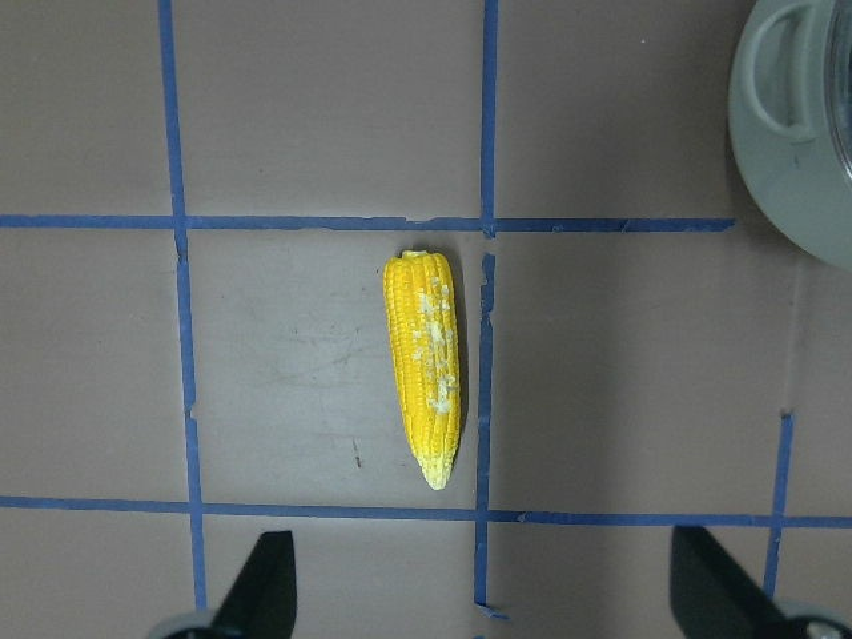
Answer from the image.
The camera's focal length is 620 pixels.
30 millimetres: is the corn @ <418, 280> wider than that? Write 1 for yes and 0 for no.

1

